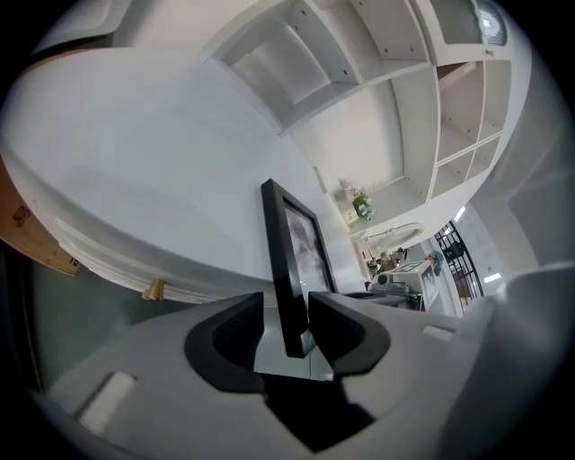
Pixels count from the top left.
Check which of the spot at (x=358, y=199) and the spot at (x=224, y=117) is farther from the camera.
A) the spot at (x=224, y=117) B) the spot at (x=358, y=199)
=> B) the spot at (x=358, y=199)
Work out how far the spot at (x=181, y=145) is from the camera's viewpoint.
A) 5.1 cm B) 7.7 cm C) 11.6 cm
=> B) 7.7 cm
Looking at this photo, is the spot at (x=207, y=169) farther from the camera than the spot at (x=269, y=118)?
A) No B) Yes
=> A) No
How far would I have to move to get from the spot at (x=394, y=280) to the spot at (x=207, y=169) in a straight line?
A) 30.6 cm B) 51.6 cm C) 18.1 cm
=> A) 30.6 cm
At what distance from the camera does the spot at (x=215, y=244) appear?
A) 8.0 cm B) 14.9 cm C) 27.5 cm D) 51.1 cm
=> A) 8.0 cm
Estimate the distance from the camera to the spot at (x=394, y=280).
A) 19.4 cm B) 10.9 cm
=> A) 19.4 cm
